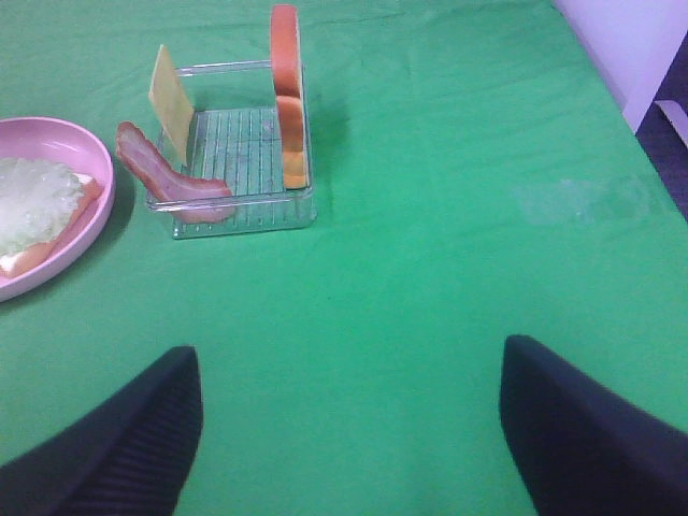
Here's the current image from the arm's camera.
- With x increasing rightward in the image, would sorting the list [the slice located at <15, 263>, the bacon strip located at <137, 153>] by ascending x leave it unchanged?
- Yes.
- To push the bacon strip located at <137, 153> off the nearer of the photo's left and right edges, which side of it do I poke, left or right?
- Right.
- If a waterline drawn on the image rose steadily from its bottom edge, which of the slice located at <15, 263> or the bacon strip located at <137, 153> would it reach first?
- The slice.
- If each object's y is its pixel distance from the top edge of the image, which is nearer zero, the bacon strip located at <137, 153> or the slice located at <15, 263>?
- The bacon strip.
